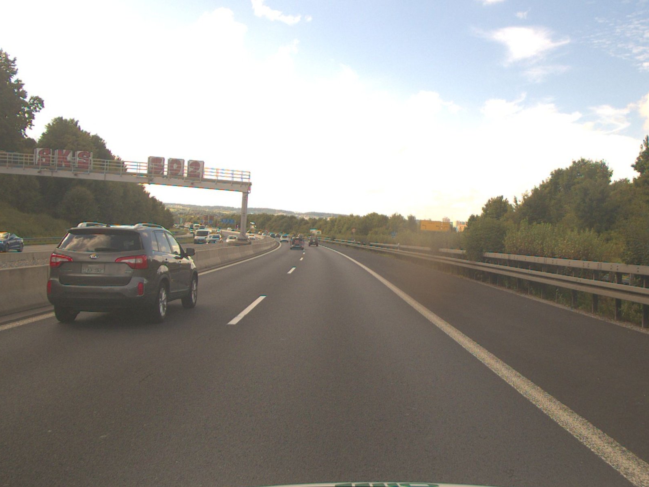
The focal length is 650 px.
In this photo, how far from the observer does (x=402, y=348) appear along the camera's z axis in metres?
9.37

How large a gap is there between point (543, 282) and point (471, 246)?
7.58 meters

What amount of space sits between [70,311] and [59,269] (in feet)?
1.93

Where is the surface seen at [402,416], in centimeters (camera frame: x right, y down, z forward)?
(70, 148, 584)

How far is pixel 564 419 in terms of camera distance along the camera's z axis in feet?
18.7

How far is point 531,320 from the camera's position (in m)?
12.8

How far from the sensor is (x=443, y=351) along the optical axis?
923 cm

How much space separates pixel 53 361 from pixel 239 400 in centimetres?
324

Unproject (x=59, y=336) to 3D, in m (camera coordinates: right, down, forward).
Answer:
(-4.12, 1.38, 10.41)

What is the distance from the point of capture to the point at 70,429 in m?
5.39

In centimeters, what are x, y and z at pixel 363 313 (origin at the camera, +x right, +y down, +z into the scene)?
(83, 141, 1375)

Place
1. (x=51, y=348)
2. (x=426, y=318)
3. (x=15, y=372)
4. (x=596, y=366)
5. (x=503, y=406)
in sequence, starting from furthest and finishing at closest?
1. (x=426, y=318)
2. (x=51, y=348)
3. (x=596, y=366)
4. (x=15, y=372)
5. (x=503, y=406)

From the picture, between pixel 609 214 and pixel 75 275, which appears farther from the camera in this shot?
pixel 609 214

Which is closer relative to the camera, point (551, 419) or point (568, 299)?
point (551, 419)

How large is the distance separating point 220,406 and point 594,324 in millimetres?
8754

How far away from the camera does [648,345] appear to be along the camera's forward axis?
983 cm

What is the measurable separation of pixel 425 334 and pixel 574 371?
327 cm

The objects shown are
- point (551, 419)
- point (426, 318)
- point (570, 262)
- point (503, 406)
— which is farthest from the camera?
point (570, 262)

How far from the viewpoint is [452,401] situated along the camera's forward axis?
20.7 ft

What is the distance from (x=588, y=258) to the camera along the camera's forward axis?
19858mm

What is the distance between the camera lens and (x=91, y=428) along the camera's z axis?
17.8 feet

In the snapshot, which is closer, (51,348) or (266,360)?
(266,360)

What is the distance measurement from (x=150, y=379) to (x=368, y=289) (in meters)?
13.5
